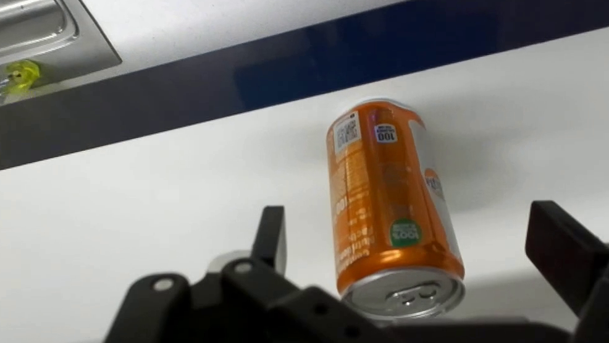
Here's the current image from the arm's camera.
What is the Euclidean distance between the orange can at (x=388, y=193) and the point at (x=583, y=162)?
About 15.7cm
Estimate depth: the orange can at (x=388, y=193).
About 20.7cm
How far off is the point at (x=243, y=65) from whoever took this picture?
About 28.6cm
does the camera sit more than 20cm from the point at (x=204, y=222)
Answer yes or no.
Yes
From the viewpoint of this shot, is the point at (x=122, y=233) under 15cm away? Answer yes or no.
No
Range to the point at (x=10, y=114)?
About 32.6cm
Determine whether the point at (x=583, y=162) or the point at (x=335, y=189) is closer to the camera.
The point at (x=335, y=189)
